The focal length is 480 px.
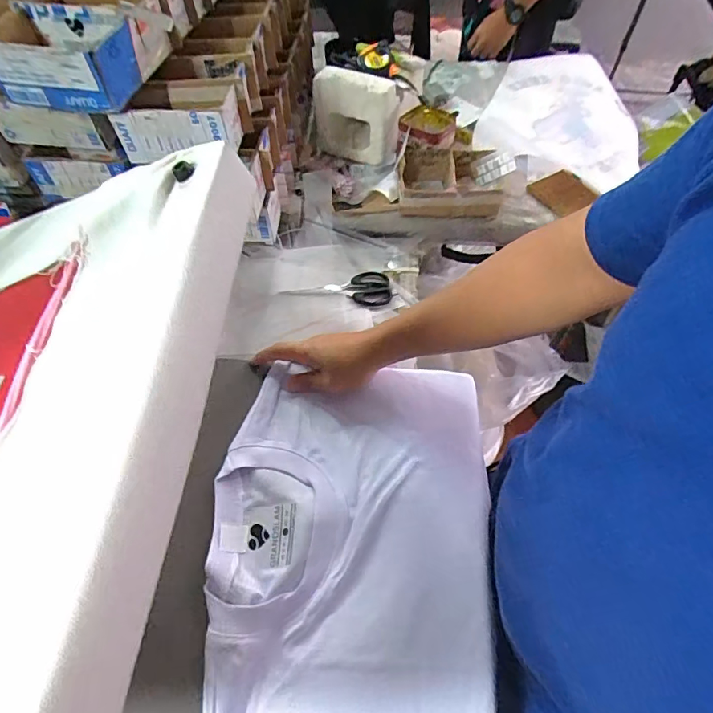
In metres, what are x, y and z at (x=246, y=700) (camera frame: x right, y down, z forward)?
(-0.091, 0.284, 0.392)

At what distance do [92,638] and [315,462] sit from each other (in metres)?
0.321

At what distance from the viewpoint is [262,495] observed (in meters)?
0.488

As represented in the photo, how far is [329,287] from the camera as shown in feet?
2.587

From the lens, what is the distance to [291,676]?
0.403 meters

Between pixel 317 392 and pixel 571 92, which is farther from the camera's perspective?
pixel 571 92

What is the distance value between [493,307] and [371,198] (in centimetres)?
47.6

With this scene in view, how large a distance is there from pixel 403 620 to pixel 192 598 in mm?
193

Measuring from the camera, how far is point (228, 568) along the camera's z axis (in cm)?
44.6

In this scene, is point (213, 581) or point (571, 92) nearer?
point (213, 581)

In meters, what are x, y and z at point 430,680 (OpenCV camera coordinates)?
(0.063, 0.273, 0.400)

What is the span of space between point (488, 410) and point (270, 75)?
0.830 metres

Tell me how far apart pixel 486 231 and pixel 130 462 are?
779mm

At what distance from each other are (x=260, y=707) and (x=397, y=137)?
91.7 cm

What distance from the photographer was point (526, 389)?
3.521 ft

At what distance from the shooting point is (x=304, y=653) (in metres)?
0.411

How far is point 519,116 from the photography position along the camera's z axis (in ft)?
3.434

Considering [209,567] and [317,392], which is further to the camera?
[317,392]

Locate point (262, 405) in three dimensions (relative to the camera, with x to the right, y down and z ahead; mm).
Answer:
(-107, 56, 538)

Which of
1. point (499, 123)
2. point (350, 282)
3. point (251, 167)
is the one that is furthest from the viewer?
point (499, 123)

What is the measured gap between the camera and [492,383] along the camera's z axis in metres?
1.157

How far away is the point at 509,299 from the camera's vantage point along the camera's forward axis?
1.415ft

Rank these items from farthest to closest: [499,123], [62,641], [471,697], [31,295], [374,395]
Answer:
[499,123] → [374,395] → [471,697] → [31,295] → [62,641]
